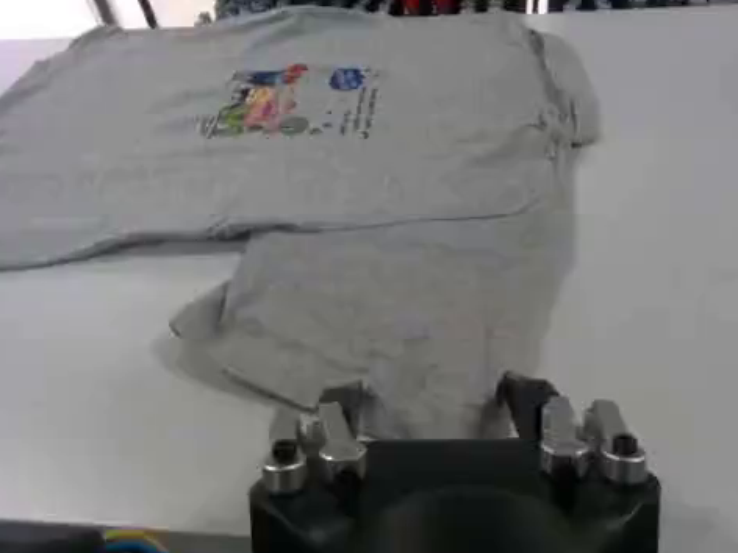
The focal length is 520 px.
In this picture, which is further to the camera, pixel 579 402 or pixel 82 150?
pixel 82 150

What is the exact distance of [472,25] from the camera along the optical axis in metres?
0.562

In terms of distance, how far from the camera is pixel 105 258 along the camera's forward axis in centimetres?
34.6

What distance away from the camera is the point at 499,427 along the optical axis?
0.215 metres

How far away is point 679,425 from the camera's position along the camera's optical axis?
0.672ft

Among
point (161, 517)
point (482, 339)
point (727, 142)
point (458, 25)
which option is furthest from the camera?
point (458, 25)

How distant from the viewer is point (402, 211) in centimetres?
33.8

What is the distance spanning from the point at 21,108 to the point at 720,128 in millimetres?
625

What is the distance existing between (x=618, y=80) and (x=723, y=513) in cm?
37.7

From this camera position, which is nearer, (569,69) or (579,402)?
(579,402)

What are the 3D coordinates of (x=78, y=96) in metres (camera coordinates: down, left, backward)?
(-0.178, 0.285, -0.546)

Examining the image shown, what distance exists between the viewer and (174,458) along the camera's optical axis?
234 millimetres

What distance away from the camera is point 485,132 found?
0.397m

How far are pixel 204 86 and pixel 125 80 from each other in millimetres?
95

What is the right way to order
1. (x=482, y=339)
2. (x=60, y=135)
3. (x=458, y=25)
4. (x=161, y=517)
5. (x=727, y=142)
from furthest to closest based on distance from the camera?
1. (x=458, y=25)
2. (x=60, y=135)
3. (x=727, y=142)
4. (x=482, y=339)
5. (x=161, y=517)

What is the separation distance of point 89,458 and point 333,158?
25.1cm

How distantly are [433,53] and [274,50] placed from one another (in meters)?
0.176

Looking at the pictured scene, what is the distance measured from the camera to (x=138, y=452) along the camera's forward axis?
23.9cm

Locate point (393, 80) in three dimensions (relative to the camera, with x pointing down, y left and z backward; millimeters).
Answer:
(-182, -24, -486)

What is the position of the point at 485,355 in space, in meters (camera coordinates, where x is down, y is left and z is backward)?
(0.038, -0.056, -0.244)

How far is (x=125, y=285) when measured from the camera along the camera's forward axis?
324 millimetres

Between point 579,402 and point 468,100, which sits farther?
point 468,100

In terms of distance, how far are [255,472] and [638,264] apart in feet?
0.733
